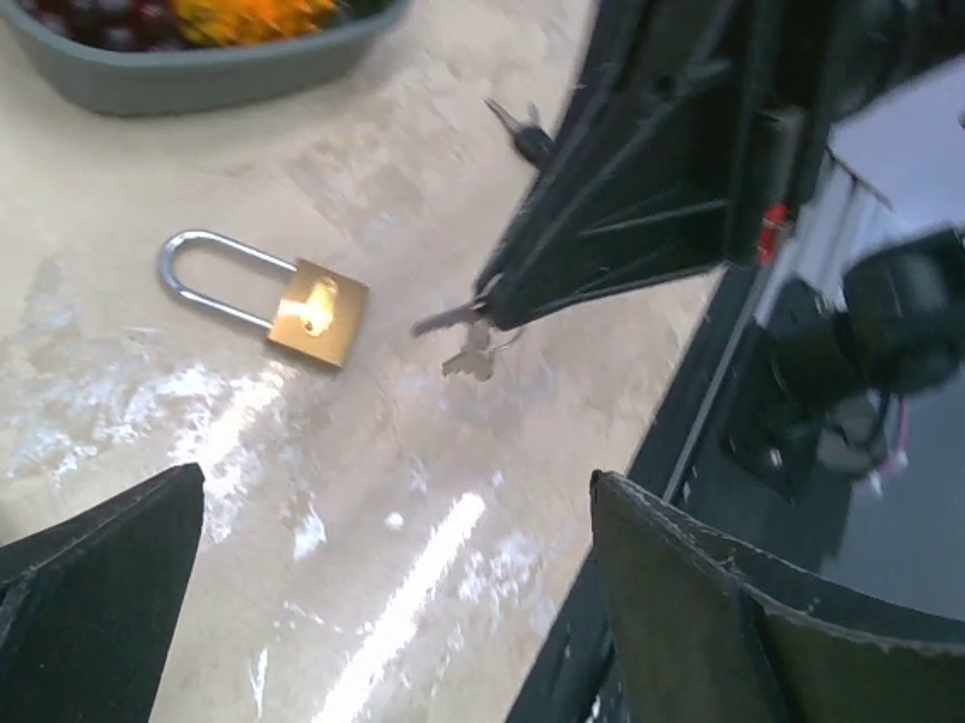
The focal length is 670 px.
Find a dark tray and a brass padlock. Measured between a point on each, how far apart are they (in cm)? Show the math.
Dark tray: at (106, 82), depth: about 35.1 cm
Brass padlock: at (319, 316), depth: about 37.8 cm
Difference across the image: about 16.4 cm
Depth difference = 37.8 - 35.1 = 2.7 cm
Total distance = sqrt(difference across the image^2 + depth difference^2) = sqrt(16.4^2 + 2.7^2) = 16.6 cm
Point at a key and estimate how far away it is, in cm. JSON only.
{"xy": [531, 138], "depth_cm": 50.8}
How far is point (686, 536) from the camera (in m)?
0.102
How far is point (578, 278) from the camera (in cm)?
20.7
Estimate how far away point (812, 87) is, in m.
0.176
